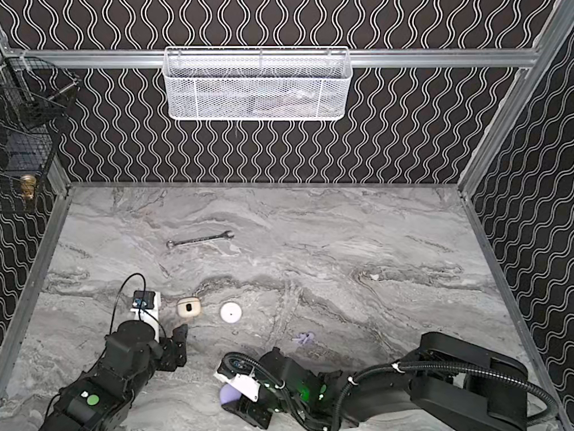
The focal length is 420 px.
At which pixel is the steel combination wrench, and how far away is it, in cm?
(225, 232), 111.8 cm
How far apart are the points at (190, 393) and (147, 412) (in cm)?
9.1
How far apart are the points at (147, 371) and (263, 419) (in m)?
0.245
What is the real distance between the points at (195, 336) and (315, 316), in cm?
27.6
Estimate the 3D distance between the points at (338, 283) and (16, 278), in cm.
78.5
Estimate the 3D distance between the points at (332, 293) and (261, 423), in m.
0.364
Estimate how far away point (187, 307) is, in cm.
96.1
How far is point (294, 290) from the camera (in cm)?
101.3
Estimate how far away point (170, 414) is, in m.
0.844
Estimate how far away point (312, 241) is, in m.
1.116
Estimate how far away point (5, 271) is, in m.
0.980
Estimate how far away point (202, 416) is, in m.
0.839
